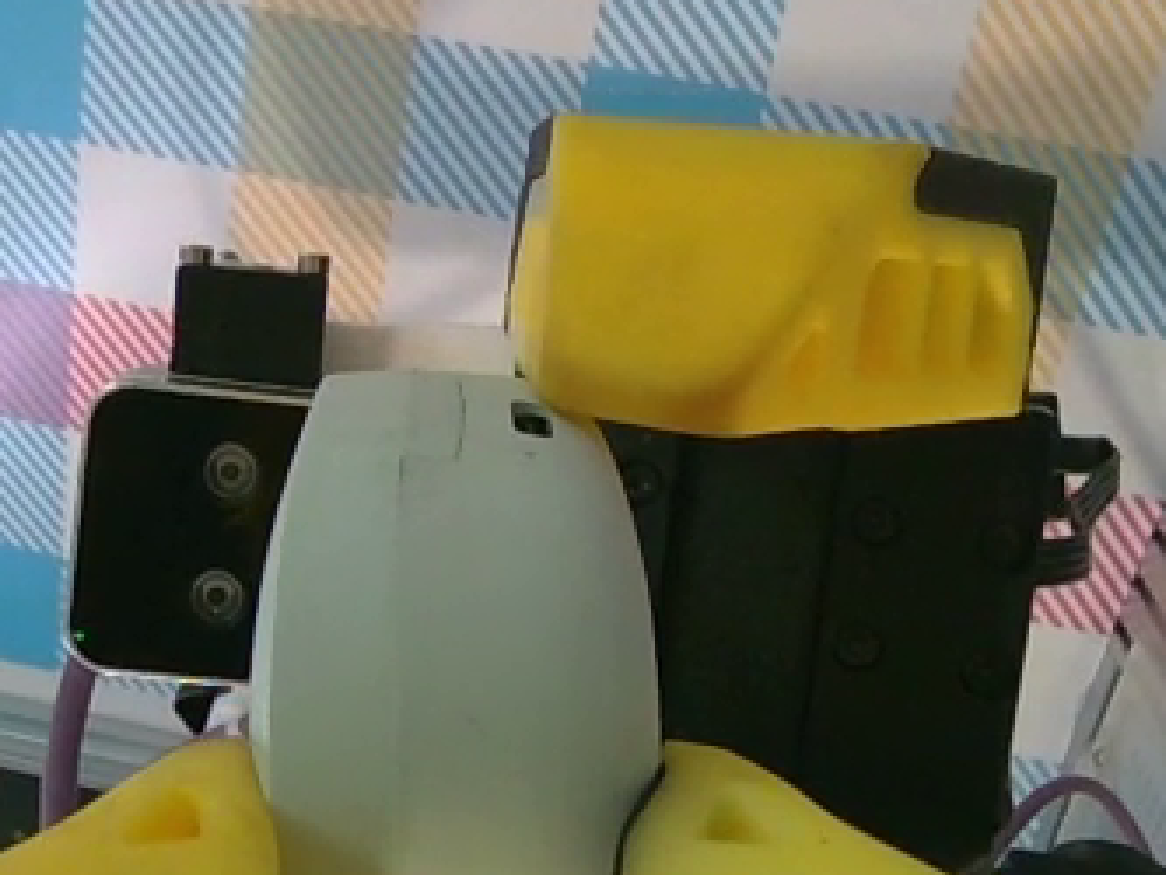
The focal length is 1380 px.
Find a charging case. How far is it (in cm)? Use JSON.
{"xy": [453, 729], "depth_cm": 8.5}
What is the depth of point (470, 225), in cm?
72.0
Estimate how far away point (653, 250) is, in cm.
11.7
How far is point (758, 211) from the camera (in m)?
0.120
